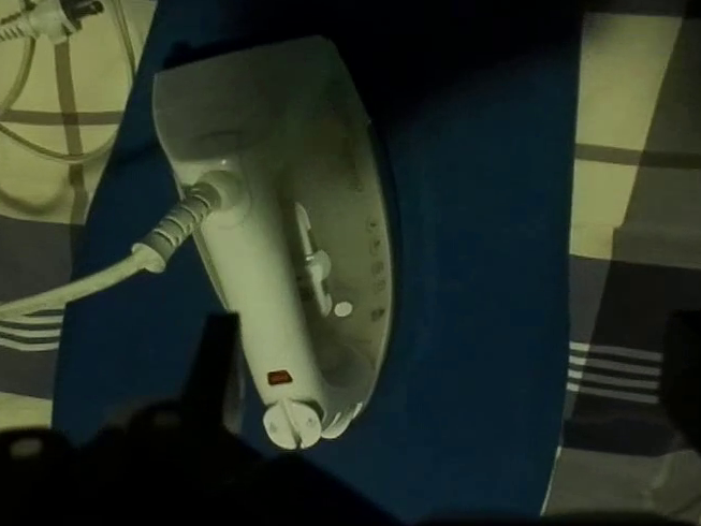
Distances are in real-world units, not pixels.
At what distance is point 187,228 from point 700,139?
0.292 m

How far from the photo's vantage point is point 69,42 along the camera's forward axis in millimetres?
432

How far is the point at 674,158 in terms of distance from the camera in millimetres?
446

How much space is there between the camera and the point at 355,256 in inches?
16.23

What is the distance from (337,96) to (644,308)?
0.244 m

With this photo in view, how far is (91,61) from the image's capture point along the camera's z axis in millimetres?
438

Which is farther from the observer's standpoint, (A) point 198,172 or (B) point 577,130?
(B) point 577,130

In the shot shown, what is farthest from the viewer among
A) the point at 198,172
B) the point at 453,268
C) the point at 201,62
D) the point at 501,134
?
the point at 453,268

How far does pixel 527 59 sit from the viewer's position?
0.417 m

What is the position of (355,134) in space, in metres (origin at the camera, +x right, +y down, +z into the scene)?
(0.002, -0.065, 0.396)

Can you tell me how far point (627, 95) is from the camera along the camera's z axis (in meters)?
0.428

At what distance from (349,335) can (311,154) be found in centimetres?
10.5

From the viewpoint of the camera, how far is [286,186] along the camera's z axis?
1.125 ft

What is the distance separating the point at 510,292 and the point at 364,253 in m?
0.116

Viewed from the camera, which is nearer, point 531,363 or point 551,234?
point 551,234

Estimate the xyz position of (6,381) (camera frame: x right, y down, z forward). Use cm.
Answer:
(-24.3, 8.4, 54.7)

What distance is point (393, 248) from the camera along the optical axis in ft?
1.434
